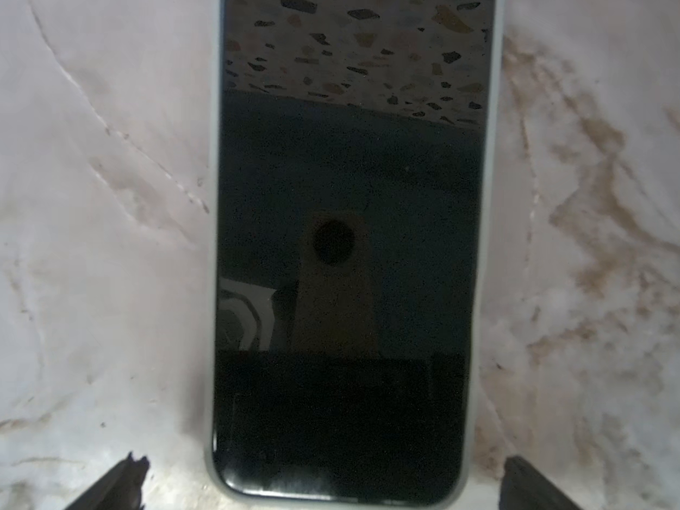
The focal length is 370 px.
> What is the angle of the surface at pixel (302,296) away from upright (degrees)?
89°
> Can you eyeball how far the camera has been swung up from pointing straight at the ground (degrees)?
2°
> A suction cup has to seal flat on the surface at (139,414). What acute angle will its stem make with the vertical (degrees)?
0°
